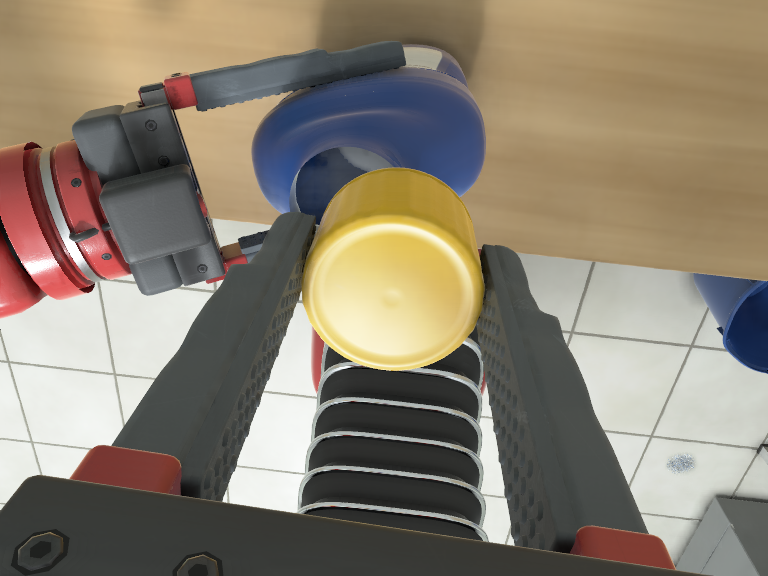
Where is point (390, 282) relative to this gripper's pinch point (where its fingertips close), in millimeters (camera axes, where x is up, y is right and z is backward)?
(-9, -2, 25)

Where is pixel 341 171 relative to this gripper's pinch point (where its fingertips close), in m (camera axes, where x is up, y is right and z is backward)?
(0.043, -0.023, -0.086)

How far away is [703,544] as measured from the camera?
179.4cm

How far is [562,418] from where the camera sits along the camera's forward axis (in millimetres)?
98

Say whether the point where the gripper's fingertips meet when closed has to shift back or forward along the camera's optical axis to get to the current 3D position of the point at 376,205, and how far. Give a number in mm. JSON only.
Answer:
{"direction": "back", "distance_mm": 30}

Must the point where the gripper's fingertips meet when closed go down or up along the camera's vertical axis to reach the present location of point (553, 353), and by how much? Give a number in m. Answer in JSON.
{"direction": "down", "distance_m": 0.024}

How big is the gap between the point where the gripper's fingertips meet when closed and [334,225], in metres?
0.034

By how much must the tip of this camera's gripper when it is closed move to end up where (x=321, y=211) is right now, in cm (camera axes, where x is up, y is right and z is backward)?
(2.6, -3.3, -9.6)

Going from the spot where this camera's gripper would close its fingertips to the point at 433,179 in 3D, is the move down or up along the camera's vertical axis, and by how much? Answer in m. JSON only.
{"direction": "up", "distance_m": 0.022}

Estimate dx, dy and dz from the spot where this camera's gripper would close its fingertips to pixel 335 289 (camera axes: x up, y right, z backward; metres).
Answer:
(-0.011, -0.016, 0.023)

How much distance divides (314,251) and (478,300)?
0.044 m

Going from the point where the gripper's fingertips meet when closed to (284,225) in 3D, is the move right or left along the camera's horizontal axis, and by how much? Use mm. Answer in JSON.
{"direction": "left", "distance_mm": 31}

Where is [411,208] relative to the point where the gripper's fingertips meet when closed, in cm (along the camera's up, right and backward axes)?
(0.9, 0.3, 3.2)

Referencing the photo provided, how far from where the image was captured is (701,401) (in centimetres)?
160.6

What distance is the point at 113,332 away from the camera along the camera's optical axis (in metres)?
1.619

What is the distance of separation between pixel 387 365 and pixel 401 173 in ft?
0.182

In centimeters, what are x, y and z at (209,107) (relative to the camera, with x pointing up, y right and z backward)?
(8.0, -7.7, -24.3)

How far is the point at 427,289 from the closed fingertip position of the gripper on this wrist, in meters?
0.028

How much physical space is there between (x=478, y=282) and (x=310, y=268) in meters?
0.043

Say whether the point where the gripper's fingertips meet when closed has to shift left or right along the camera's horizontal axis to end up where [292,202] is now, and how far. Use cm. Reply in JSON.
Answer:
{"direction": "left", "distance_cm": 3.8}
